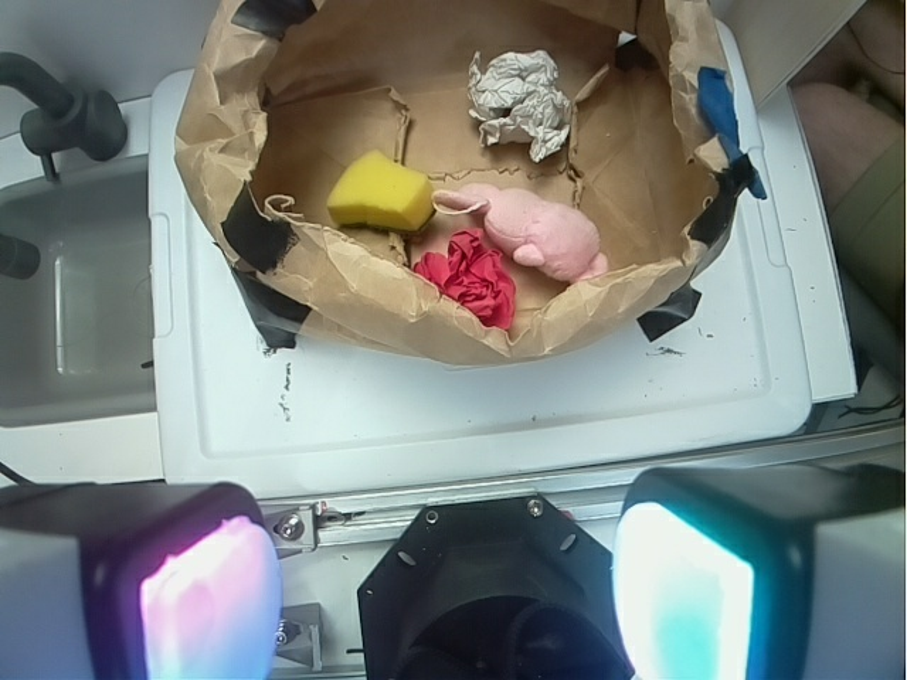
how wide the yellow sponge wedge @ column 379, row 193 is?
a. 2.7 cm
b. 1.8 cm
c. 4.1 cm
c

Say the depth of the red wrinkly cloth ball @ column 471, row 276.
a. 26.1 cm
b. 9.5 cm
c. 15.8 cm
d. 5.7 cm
a

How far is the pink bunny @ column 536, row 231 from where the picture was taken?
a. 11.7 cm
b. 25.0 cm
b

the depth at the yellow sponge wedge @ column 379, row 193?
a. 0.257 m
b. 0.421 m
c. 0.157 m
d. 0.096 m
a

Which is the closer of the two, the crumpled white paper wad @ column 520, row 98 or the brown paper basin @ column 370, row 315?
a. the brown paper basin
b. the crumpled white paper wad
a

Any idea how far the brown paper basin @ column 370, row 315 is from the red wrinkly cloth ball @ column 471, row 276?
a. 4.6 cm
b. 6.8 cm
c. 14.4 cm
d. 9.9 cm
d

